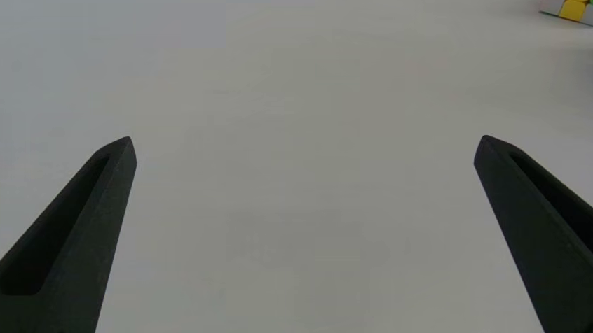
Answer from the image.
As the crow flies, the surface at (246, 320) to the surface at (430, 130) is 19 cm.
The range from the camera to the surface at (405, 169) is 28 cm.
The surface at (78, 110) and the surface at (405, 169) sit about 23 cm from each other.
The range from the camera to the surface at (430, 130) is 32 cm.
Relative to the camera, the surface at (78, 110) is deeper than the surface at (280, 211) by 6 cm.
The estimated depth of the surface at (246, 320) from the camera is 20 cm.
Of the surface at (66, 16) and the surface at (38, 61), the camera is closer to the surface at (38, 61).
